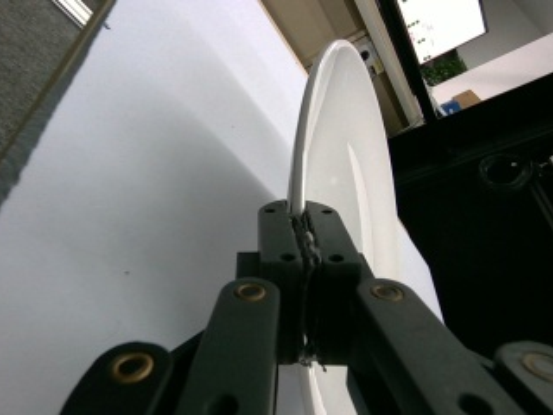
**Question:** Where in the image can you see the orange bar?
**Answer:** This image doesn't seem to have an orange bar in it.

